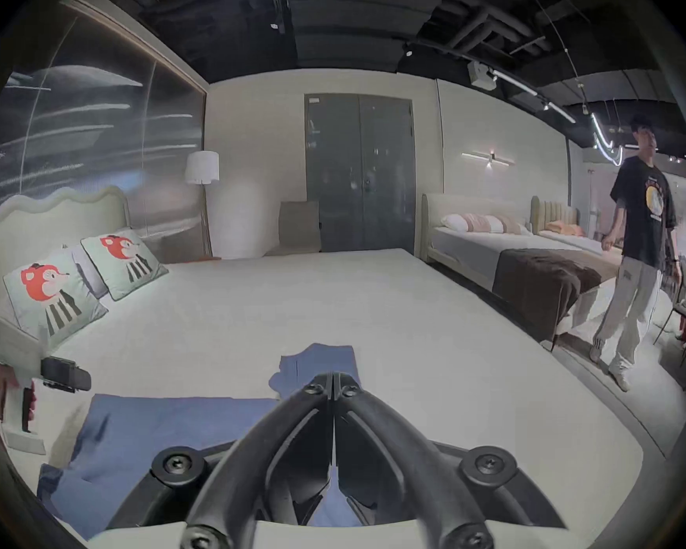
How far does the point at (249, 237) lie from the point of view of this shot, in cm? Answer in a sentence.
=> From where the picture was taken, the point at (249, 237) is about 273.6cm away.
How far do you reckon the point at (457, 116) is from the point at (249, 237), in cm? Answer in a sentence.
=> From the point at (457, 116) to the point at (249, 237) it is 347.6cm.
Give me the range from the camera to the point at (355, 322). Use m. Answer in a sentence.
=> Along the camera's viewing axis, the point at (355, 322) is 0.563m out.
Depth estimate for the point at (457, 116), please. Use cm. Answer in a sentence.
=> The camera is separated from the point at (457, 116) by 247.9cm.
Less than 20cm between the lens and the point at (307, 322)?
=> No.
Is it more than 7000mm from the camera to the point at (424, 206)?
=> No.
